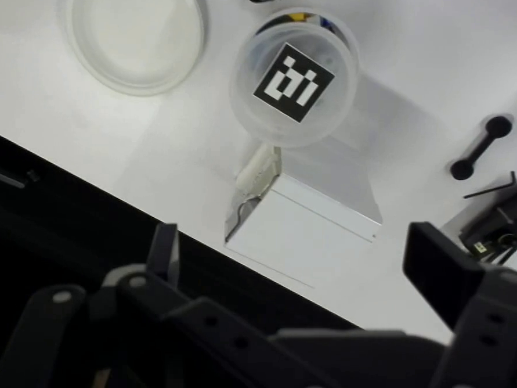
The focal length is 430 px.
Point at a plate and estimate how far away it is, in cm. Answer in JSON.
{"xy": [135, 28], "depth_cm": 46.0}
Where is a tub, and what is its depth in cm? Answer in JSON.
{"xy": [269, 118], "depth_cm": 42.3}
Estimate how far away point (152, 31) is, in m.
0.46
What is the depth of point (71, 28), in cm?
45.9
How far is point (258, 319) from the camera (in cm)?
201.4
